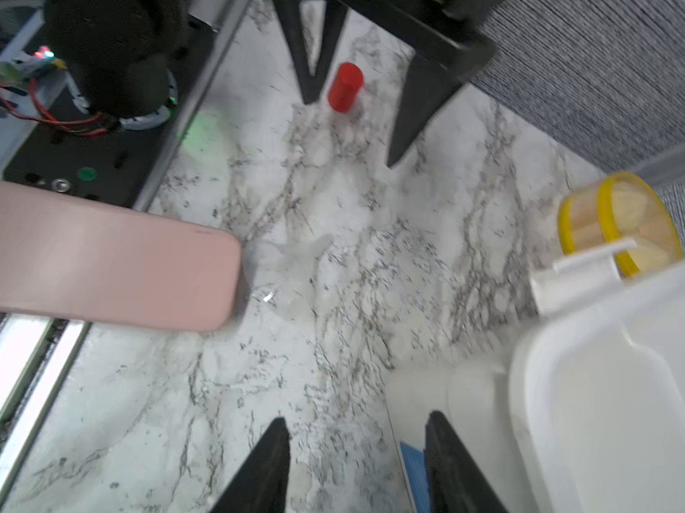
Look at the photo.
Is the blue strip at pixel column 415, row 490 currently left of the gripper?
No
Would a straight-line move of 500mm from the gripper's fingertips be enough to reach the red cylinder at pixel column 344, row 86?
Yes
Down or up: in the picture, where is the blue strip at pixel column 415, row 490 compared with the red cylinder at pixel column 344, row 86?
Down
